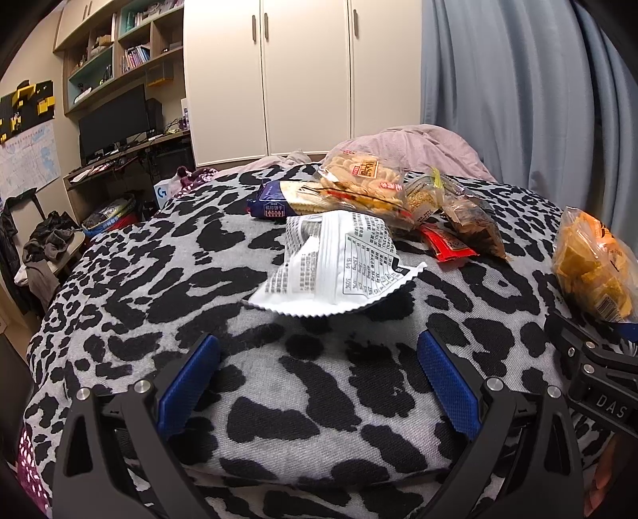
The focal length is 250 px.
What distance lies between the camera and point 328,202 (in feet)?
0.574

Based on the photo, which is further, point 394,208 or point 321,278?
point 394,208

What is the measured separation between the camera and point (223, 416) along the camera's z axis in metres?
0.086

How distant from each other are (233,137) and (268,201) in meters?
1.213

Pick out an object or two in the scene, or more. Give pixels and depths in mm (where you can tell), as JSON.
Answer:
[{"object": "dark nut bag", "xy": [475, 223], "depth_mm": 161}, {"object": "white wardrobe", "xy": [302, 75], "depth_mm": 969}, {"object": "leopard-print blanket", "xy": [199, 247], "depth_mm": 191}, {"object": "white snack bag", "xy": [335, 264], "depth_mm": 113}, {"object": "monitor", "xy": [113, 119]}, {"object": "clear rice-cracker bag", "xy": [362, 183]}]

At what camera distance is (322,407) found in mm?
91

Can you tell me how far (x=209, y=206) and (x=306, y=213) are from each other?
0.402 ft

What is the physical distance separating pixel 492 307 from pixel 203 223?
25.6cm

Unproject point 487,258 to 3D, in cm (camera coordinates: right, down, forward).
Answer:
(14.3, -0.4, 17.1)

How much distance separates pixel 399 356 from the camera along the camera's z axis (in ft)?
0.363

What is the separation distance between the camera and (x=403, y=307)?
0.136m

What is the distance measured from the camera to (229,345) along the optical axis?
117 millimetres

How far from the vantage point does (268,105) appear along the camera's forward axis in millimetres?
1062

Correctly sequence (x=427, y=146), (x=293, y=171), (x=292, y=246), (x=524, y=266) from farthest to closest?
(x=427, y=146) → (x=293, y=171) → (x=524, y=266) → (x=292, y=246)

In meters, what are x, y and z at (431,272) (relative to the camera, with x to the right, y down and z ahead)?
(0.080, 0.006, 0.160)

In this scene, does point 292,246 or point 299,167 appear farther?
point 299,167

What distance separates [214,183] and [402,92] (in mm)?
1200

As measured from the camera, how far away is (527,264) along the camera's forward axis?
16.2 centimetres
